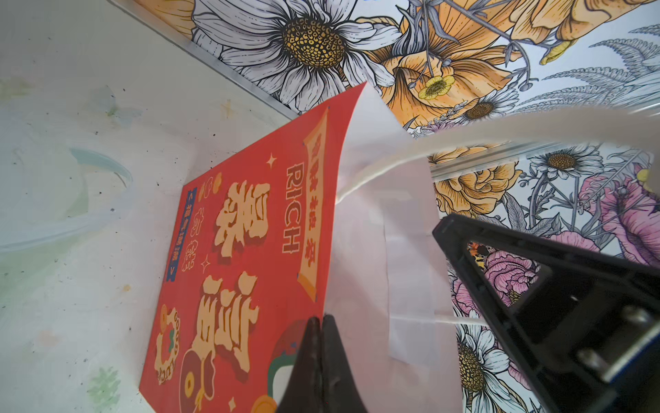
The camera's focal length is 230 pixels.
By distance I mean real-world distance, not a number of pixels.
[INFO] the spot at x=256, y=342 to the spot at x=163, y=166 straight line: 0.26 m.
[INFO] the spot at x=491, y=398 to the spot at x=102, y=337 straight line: 0.79 m.
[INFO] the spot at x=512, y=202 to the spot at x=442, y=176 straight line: 0.20 m.
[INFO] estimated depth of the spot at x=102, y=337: 0.22 m.
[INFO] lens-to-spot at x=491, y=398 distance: 0.57 m.
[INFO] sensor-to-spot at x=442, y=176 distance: 0.76 m.
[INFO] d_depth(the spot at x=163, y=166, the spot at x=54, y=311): 0.09 m.
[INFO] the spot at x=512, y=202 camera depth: 0.63 m.
